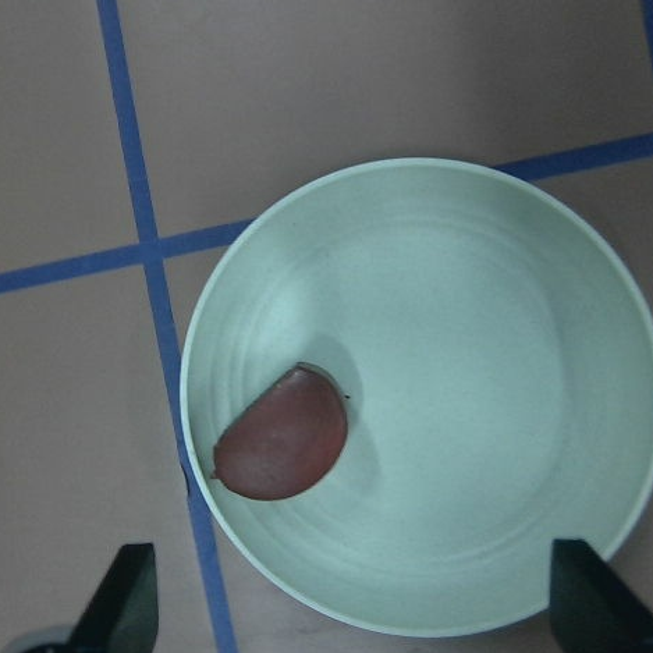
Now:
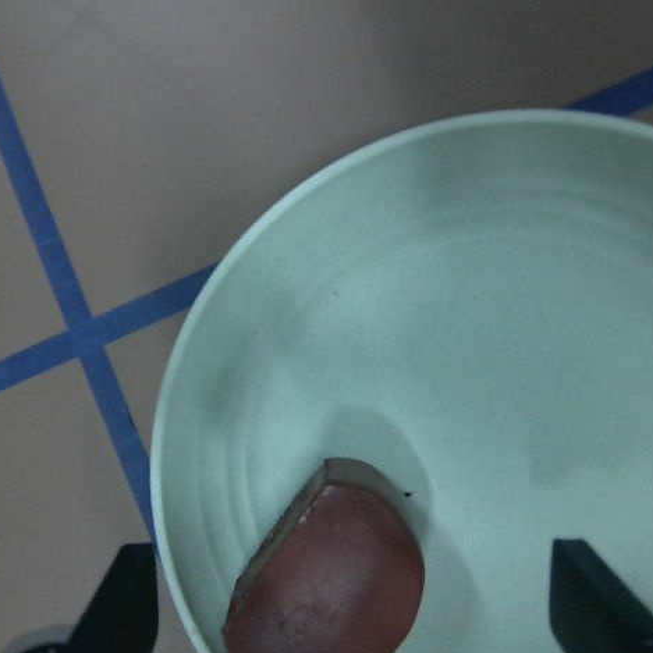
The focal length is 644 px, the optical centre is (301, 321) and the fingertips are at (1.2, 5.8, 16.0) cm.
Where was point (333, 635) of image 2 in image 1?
[284, 459]
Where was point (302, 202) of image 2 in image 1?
[317, 191]
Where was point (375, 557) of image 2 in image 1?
[318, 419]
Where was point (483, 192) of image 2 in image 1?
[435, 209]
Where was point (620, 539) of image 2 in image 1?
[476, 450]
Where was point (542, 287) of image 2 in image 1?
[460, 279]
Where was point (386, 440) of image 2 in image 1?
[340, 359]
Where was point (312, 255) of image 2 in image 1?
[317, 226]
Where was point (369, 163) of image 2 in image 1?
[365, 175]
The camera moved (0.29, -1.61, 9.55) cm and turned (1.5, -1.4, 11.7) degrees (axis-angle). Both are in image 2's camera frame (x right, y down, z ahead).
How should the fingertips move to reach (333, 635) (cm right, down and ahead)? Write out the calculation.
In image 1: (284, 459)
Lens distortion: small
Without the rotation = (284, 459) rotated by (-1.5, 1.4, -11.7) degrees = (330, 476)
Disparity in y = 476 − 635 = -159 px
Pixels from centre = 476 − 321 = 155 px
Depth = (focal length × move down − pixels from centre × move ahead) ÷ disparity = (644 × (-1.61) − 155 × 9.55) ÷ (-159) = (-1036.84 − 1480.25) ÷ (-159) = -2517.09 ÷ (-159) = 15.8 cm
Right of the camera = (x − centre x) × depth ÷ focal length = (333 − 301) × 15.8 ÷ 644 = 0.8 cm
Down from the camera = (y − centre y) × depth ÷ focal length = (635 − 321) × 15.8 ÷ 644 = 7.7 cm
Offset = (right, down, depth) − fingertips = (0.8, 7.7, 15.8) − (1.2, 5.8, 16.0) = (-0.4, 1.9, -0.2) cm
Is that point where the fingertips would close? no
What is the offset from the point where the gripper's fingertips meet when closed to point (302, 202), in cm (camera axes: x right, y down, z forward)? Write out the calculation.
In image 1: (317, 191)
Lens distortion: small
Without the rotation = (317, 191) rotated by (-1.5, 1.4, -11.7) degrees = (308, 206)
Disparity in x = 308 − 302 = 6 px, too small to triangulate
Estimated depth ≈ 17.7 cm
Right of the camera = (x − centre x) × depth ÷ focal length = (302 − 301) × 17.7 ÷ 644 = 0.0 cm
Down from the camera = (y − centre y) × depth ÷ focal length = (202 − 321) × 17.7 ÷ 644 = -3.3 cm
Offset = (right, down, depth) − fingertips = (0.0, -3.3, 17.7) − (1.2, 5.8, 16.0) = (-1.2, -9.1, 1.7) cm
Is that point where the fingertips would close? no
